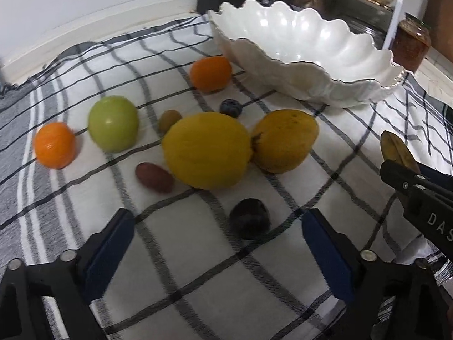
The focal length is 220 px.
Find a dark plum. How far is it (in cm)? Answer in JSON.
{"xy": [250, 218], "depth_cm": 13.2}
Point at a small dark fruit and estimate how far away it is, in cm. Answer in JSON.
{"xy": [230, 108], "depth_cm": 21.3}
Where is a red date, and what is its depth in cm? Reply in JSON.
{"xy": [154, 177], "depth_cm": 15.5}
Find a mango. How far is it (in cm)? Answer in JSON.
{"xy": [285, 140], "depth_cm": 15.6}
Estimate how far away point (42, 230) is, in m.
0.13
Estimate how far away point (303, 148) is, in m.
0.16
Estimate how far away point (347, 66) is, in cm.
30.5
